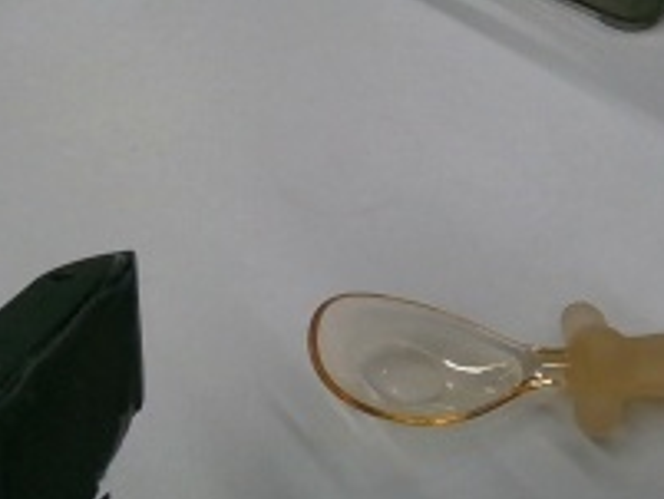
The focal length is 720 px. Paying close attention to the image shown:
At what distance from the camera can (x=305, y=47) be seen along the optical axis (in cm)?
22.3

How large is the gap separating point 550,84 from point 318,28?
76 mm

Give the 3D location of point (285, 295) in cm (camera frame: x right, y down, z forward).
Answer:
(-1.0, 1.0, 16.3)

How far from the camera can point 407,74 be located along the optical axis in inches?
8.23

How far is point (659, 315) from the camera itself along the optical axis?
0.149 meters

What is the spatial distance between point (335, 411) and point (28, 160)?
11.8 centimetres

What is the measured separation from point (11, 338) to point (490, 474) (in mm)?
92

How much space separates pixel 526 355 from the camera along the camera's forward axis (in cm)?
14.5

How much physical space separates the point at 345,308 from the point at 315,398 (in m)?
0.022

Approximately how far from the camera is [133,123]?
208 mm

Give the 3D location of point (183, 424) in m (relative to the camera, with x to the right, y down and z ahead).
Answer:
(-0.030, 0.035, 0.145)

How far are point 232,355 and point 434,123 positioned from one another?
85mm

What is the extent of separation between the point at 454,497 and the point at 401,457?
12mm

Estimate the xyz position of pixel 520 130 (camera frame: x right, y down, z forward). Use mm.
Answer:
(50, -32, 189)

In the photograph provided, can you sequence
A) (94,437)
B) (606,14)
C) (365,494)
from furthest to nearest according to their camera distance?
1. (606,14)
2. (365,494)
3. (94,437)

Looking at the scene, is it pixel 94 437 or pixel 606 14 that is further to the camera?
pixel 606 14

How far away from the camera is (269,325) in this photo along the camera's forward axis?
0.518 ft

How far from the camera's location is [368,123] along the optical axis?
197 millimetres

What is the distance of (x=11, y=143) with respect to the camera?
207mm

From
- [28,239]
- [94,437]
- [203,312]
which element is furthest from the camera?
[28,239]

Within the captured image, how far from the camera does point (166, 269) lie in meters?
0.172

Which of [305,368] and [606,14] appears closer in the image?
[305,368]

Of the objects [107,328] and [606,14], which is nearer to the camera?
[107,328]
